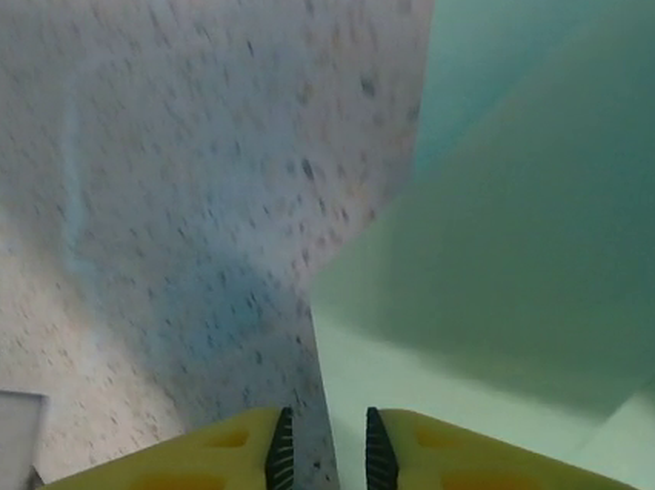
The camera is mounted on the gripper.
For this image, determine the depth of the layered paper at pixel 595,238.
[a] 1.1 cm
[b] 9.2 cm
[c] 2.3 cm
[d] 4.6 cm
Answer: [b]
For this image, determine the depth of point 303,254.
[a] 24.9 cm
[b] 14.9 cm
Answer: [b]
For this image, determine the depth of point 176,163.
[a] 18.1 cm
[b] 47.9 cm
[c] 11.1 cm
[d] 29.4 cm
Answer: [a]
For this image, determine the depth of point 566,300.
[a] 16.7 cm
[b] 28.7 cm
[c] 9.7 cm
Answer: [c]
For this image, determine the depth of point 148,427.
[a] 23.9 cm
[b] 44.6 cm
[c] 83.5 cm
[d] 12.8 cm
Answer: [a]
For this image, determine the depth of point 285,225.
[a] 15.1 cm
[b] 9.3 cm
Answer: [a]
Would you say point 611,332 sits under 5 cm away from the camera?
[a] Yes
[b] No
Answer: [b]
